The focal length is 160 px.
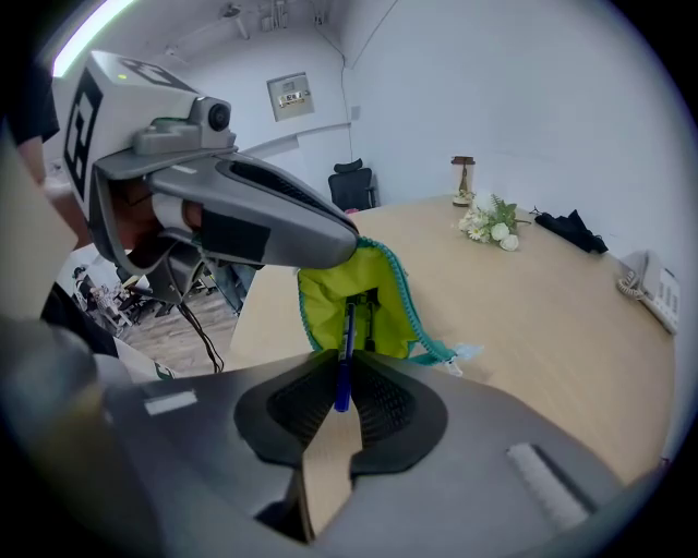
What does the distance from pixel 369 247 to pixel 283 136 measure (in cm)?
229.6

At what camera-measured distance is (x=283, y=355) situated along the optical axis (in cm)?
20.3

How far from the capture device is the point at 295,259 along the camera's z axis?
79 millimetres

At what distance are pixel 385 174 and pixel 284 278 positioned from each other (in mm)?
1565

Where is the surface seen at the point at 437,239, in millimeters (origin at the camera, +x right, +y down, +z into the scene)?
(222, -87, 381)

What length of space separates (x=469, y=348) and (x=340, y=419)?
0.543ft

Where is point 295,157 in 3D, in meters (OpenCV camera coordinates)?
(-0.676, -1.441, 1.740)

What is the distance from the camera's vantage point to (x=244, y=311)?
0.953 feet

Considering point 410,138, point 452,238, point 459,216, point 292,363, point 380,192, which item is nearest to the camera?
point 292,363

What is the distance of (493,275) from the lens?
0.245 m

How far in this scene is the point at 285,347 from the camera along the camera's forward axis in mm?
214

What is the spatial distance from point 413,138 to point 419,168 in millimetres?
214

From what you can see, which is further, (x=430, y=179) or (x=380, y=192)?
(x=380, y=192)

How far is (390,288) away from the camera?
0.107m

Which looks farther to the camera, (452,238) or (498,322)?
(452,238)

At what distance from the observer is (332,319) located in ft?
0.403

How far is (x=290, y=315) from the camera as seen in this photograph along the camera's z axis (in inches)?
10.35

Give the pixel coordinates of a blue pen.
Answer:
[344,354]
